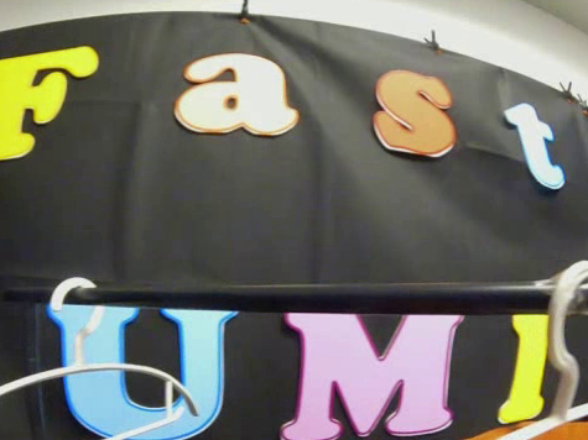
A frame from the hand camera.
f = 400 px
The spot at pixel (375, 419) or the rail at (306, 296), which one's closer?
A) the rail at (306, 296) B) the spot at pixel (375, 419)
Answer:
A
The spot at pixel (11, 308) or the spot at pixel (499, 397), which one's closer?
A) the spot at pixel (11, 308) B) the spot at pixel (499, 397)
Answer:
A
What's the straight distance from the rail at (306, 296) over to the spot at pixel (375, 419)?
A) 18 centimeters B) 58 centimeters C) 104 centimeters D) 32 centimeters
Answer:
B
How much is the distance from the spot at pixel (467, 318) to the spot at pixel (428, 255)?
A) 33 centimeters B) 17 centimeters
Answer:
B
